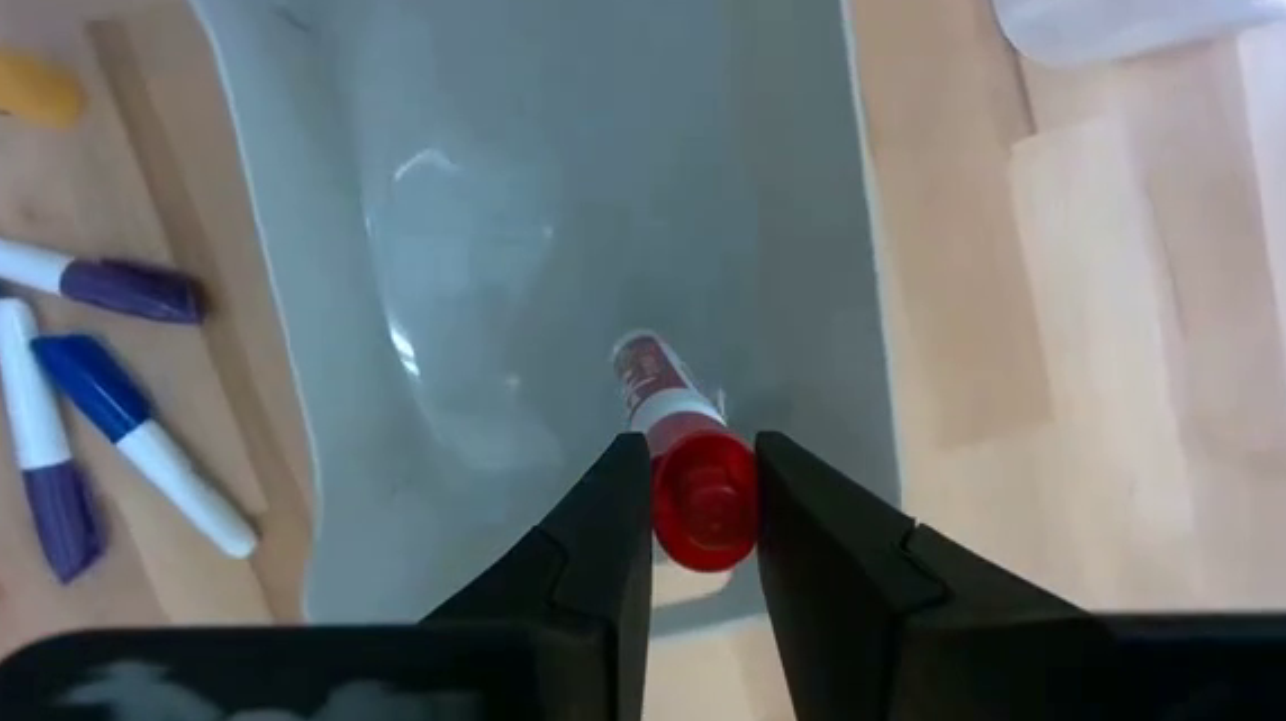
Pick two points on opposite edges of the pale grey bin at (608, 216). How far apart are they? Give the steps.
Physical span ~ 13.9 cm
Edges: (272, 287), (860, 154)
Apparent span = sqrt((860 - 272)**2 + (287 - 154)**2) = 603 px
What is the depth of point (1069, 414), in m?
0.256
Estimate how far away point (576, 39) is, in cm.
22.2
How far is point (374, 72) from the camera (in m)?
0.219
